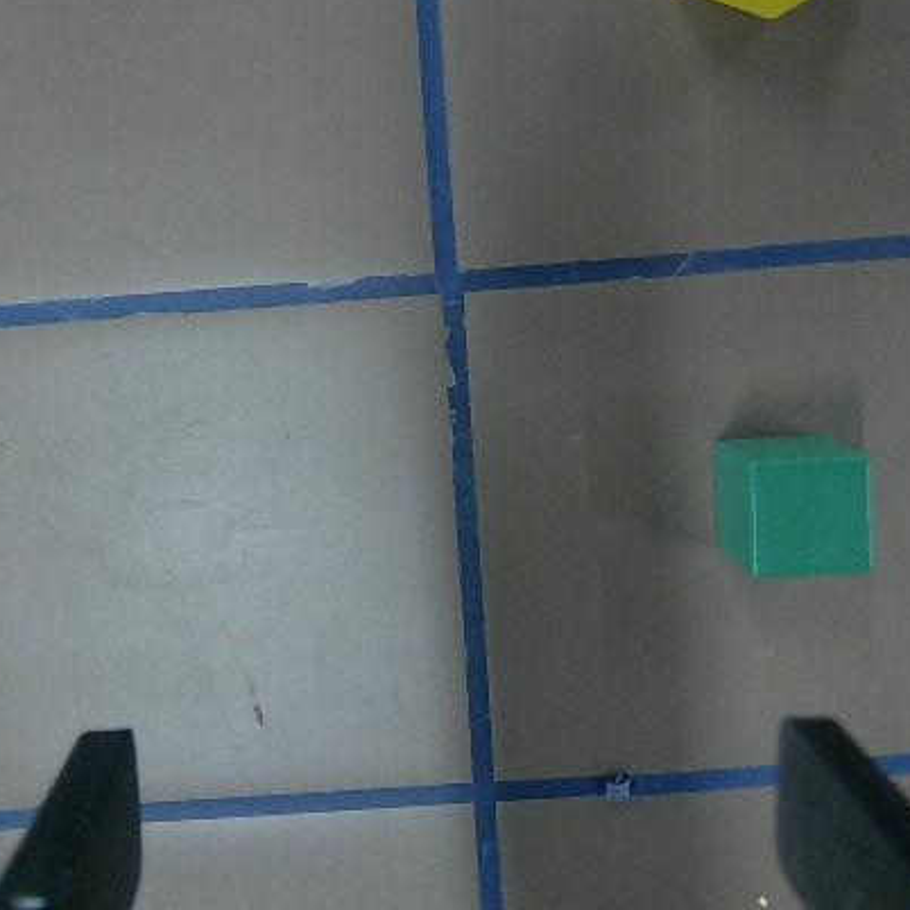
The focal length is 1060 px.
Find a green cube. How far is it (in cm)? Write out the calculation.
Pixel: (793, 496)
Endpoints: (716, 507), (870, 507)
Span in pixels = 870 - 716 = 154 px
Real span ≈ 6.3 cm
Distance from the camera = focal length * real span / span in pixels = 1060 * 6.3 / 154 = 43.4 cm
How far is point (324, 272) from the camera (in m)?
0.469
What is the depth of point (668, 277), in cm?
46.4
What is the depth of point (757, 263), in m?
0.462
